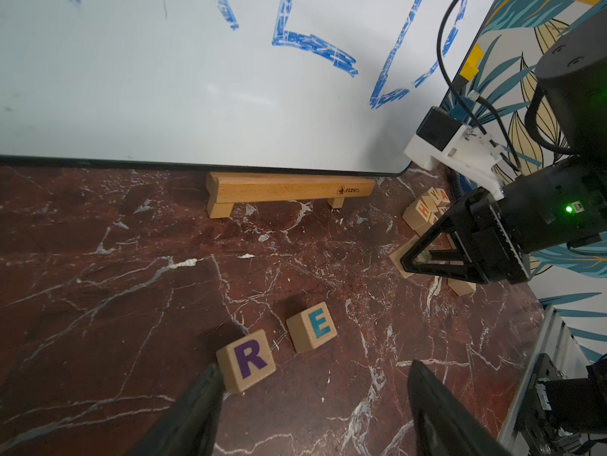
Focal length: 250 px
> Checking: how far is the point at [180, 162] from my camera right now?
It's about 19.2 cm away.
> Point to a wooden stand.
[290, 189]
> Does the camera see the point at [301, 415] at a greater distance than the point at [119, 421]?
yes
